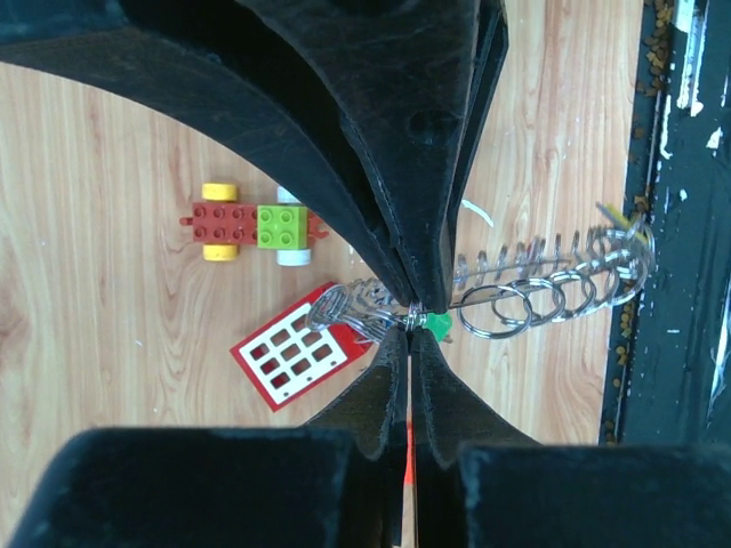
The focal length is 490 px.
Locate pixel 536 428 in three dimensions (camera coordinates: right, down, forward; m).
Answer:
(0.142, 0.129, 0.398)

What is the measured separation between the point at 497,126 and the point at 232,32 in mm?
340

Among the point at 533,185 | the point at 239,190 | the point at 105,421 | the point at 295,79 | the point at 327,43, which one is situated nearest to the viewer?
the point at 327,43

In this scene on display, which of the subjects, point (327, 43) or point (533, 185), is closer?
point (327, 43)

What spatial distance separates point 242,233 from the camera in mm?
398

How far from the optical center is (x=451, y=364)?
0.407 metres

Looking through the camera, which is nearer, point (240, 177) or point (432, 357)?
point (432, 357)

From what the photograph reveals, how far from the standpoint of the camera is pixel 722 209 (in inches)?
13.39

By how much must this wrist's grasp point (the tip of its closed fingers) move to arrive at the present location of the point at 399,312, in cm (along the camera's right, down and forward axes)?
(-0.3, -0.7, 0.5)

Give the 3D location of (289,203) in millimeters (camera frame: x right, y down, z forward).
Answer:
(-58, -54, 390)

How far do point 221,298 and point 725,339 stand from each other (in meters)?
0.414

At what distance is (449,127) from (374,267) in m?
0.055

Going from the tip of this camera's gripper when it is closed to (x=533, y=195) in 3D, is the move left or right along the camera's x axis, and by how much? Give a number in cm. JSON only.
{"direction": "right", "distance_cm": 11.7}

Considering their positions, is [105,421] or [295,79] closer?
[295,79]

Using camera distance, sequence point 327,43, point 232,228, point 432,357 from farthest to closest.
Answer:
point 232,228
point 432,357
point 327,43

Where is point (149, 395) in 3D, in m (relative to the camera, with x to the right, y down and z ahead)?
(-0.200, 0.113, 0.478)

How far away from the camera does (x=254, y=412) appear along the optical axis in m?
0.455

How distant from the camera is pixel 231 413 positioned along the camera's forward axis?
46.1 cm

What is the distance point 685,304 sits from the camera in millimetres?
356

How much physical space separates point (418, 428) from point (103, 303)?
466 mm

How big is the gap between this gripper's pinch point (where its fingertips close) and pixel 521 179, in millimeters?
265

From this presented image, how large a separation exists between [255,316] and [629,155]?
0.335 metres

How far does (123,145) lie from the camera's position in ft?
1.465

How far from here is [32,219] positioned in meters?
0.478

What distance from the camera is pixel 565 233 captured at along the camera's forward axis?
37.1 cm

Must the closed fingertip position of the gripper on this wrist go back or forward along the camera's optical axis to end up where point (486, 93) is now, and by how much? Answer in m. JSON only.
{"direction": "back", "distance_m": 0.024}

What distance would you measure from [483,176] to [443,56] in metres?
0.335
